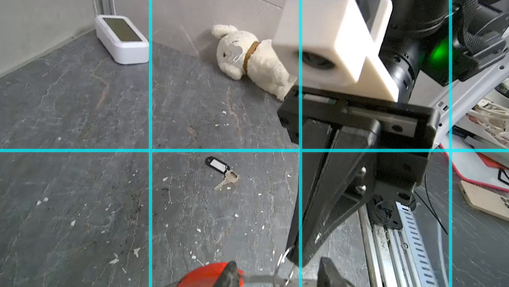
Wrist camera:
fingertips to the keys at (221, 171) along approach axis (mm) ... 306
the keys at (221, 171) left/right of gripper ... left
